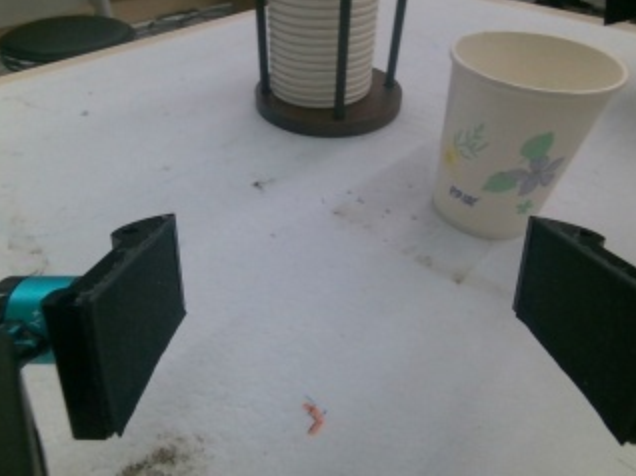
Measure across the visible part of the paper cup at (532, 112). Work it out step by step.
Physical size ≈ 9.8 cm
Edge pixels: (518, 235), (542, 35)
Apparent size = √((542 - 518)² + (235 - 35)²) = 201 px
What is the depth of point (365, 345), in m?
0.171
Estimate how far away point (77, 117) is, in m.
0.303
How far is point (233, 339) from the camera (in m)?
0.171
